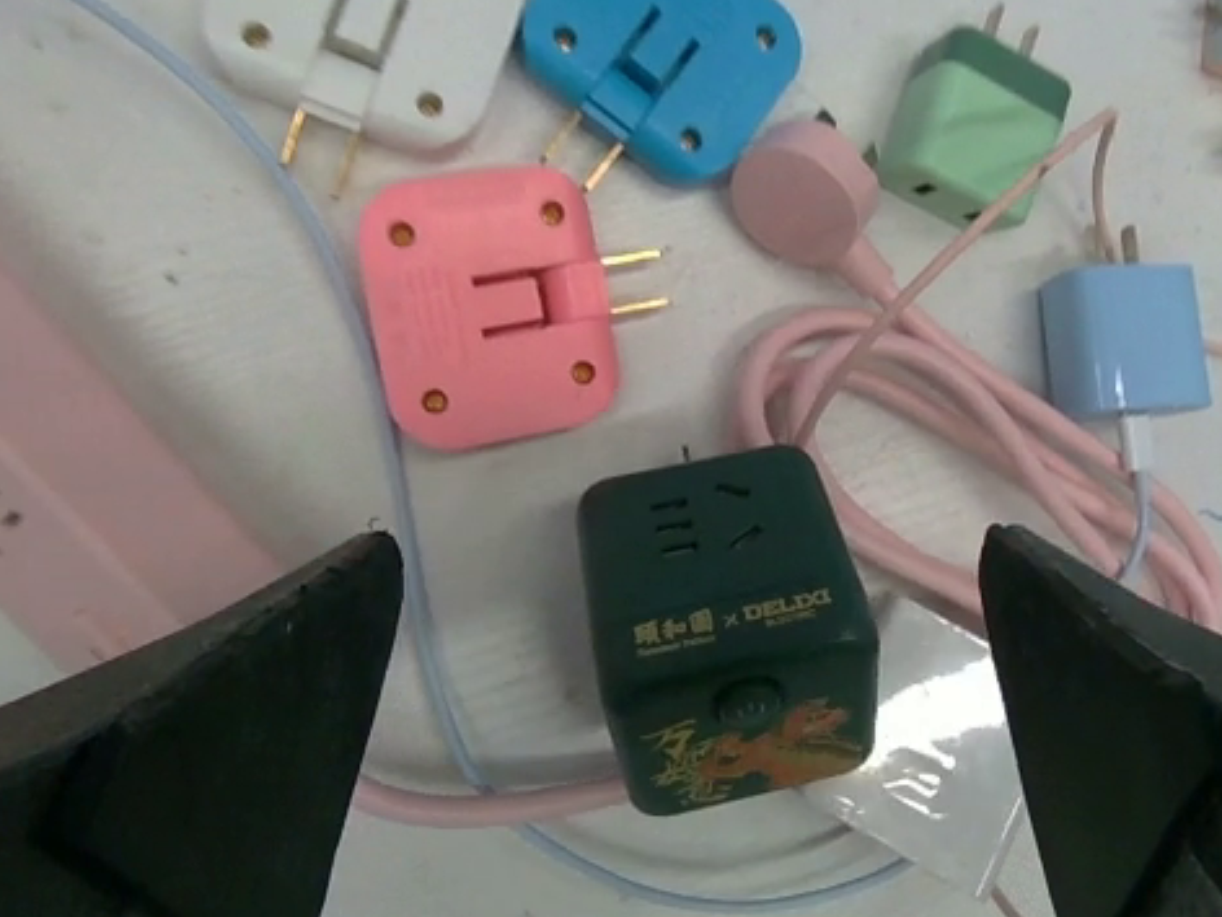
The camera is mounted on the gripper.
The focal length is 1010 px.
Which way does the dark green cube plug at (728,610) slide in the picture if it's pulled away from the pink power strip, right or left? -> right
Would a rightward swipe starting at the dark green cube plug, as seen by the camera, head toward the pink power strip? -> no
